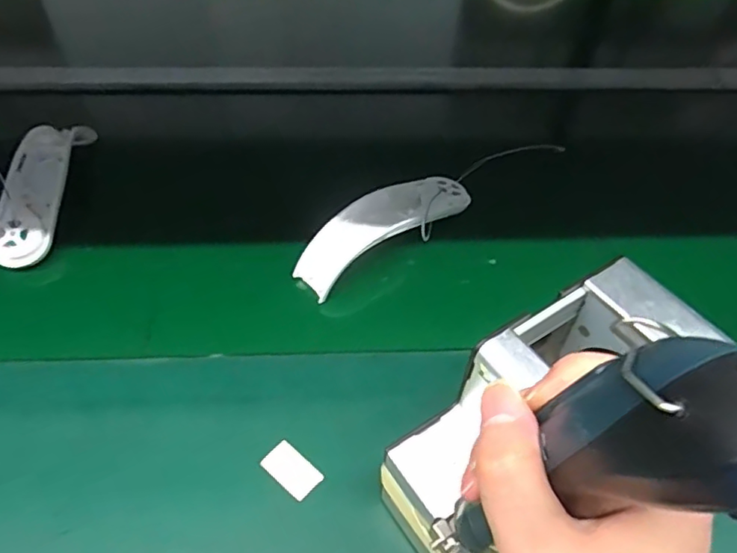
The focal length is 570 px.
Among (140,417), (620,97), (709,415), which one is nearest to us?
(709,415)

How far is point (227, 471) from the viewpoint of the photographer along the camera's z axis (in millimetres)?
402

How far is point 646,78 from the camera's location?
2.575ft

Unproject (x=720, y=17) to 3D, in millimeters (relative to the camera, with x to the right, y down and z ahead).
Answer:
(648, -477, 1044)

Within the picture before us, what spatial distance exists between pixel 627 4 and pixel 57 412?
1111mm

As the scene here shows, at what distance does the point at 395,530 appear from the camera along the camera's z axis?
38.3 centimetres

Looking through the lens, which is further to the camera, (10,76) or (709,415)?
(10,76)

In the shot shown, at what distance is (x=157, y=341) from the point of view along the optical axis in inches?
21.68

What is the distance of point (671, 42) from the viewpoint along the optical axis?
1.092 m

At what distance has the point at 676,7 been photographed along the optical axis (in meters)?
1.043

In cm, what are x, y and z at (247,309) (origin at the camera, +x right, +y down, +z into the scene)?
(-11.8, 3.2, 54.9)

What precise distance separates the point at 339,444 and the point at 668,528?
273mm

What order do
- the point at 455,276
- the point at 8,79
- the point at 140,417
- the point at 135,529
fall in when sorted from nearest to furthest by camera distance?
1. the point at 135,529
2. the point at 140,417
3. the point at 455,276
4. the point at 8,79

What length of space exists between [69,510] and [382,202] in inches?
13.80

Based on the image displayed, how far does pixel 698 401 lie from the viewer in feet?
0.401

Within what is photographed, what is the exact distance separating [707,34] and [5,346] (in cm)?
123.7

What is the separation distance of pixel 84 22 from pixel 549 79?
0.830 m

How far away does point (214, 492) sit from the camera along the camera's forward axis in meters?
0.395

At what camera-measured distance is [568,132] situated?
1.115m

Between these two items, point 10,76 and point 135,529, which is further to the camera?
point 10,76

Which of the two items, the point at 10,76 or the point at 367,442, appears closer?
the point at 367,442

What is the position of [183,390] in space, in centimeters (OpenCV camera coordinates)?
(-14.2, 8.7, 43.5)

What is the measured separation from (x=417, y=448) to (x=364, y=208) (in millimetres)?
263
